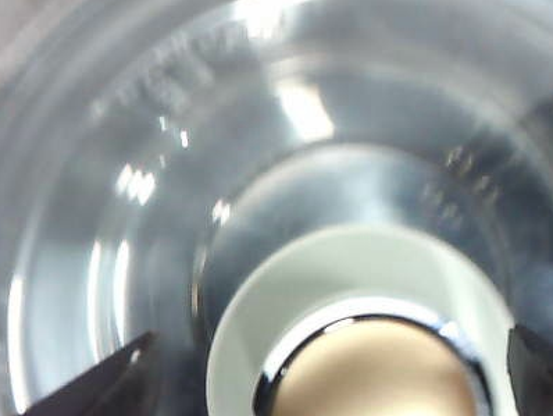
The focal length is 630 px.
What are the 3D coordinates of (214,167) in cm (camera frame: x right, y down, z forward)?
(-2.5, -1.6, 25.8)

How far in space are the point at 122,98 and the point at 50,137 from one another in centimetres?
2.4

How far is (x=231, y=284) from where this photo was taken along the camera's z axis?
27.5 centimetres

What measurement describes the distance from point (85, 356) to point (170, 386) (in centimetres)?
4.7

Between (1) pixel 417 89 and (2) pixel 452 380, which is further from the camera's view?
(1) pixel 417 89

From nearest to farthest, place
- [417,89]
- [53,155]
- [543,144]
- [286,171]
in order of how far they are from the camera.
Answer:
1. [53,155]
2. [543,144]
3. [417,89]
4. [286,171]

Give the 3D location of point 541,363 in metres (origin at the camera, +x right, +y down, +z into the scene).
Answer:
(0.045, 0.027, 0.105)

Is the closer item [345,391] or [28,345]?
[345,391]

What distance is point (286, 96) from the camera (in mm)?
254

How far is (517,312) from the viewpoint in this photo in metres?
0.265

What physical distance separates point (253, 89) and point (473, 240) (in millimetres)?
113

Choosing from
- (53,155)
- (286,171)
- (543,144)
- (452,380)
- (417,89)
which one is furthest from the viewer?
(286,171)

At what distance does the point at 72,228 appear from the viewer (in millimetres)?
213

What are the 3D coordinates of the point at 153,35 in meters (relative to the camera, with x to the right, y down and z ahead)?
(-0.035, -0.050, 0.185)

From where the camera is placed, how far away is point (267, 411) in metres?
0.118

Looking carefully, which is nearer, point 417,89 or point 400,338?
point 400,338

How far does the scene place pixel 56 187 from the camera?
20.0cm

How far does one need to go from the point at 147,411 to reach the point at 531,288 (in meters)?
0.194

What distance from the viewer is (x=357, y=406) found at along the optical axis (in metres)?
0.116

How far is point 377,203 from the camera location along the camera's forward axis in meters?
0.269

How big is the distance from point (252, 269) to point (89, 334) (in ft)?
0.238

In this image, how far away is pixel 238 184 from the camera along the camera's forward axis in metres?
0.270

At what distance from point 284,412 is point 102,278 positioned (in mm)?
134
